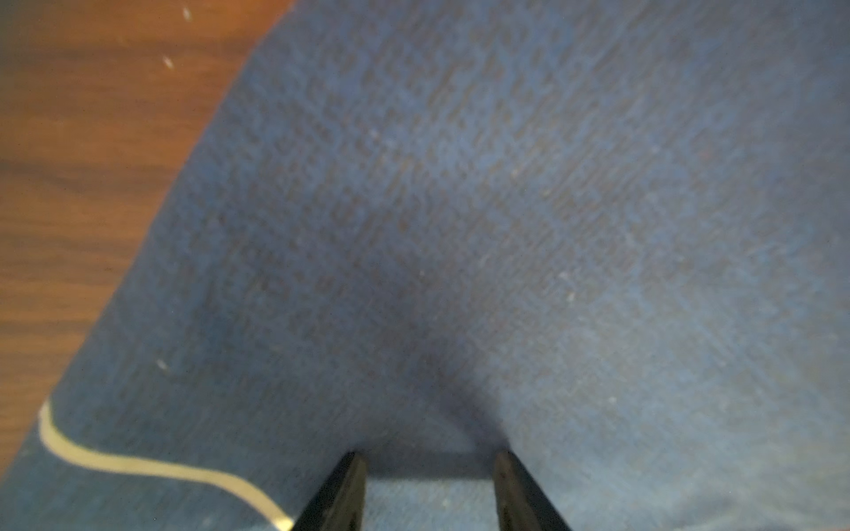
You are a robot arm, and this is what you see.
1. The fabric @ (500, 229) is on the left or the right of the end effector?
right
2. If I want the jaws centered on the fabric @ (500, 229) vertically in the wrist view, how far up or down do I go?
up 66 millimetres
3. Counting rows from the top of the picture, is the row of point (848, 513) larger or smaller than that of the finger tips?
larger
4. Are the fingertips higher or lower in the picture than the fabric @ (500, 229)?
lower
